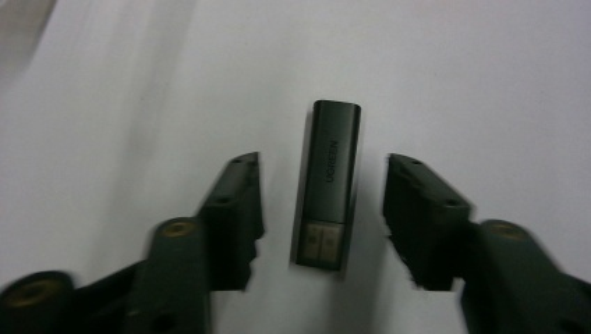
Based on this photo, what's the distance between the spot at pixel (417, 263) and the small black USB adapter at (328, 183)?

It comes to 4.2 cm.

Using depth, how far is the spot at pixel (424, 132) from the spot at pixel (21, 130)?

That's roughly 16.5 cm.

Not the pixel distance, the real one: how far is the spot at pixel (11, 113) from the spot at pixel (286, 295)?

Around 13.6 cm.

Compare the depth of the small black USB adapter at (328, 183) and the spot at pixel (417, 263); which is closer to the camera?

Looks like the spot at pixel (417, 263).

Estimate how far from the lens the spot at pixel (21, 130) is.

Roughly 12.4 cm from the viewpoint.

